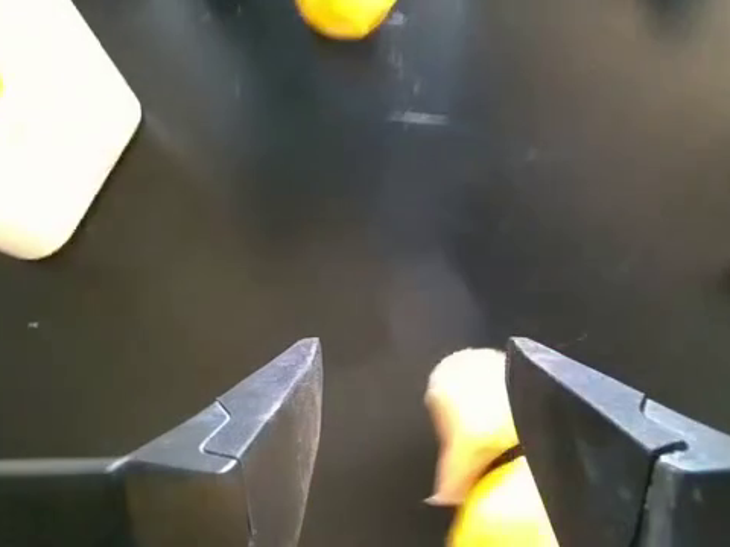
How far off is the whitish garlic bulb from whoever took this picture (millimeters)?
195 millimetres

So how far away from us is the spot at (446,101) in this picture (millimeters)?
290 millimetres

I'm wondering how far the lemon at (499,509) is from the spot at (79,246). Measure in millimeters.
271 millimetres

